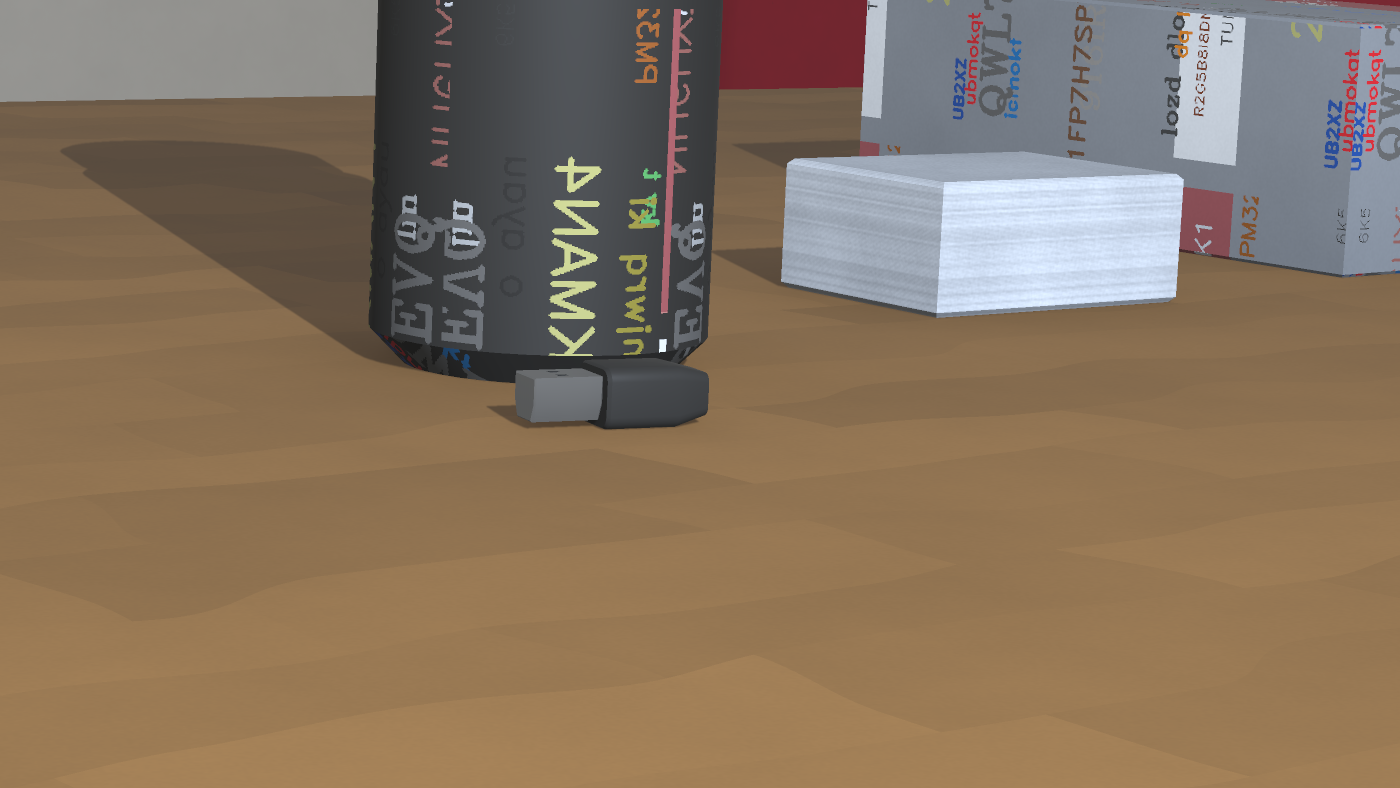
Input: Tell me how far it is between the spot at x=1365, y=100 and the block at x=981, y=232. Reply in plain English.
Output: Measured point to point, the spot at x=1365, y=100 and the block at x=981, y=232 are 13.6 centimeters apart.
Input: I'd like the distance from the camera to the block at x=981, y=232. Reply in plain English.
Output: The depth of the block at x=981, y=232 is 70.8 centimeters.
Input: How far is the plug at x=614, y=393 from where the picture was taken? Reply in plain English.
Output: The z-distance from the camera to the plug at x=614, y=393 is 55.5 centimeters.
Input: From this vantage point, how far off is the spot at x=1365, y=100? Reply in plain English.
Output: The camera is separated from the spot at x=1365, y=100 by 79.8 centimeters.
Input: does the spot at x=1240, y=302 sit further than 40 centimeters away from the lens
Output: Yes
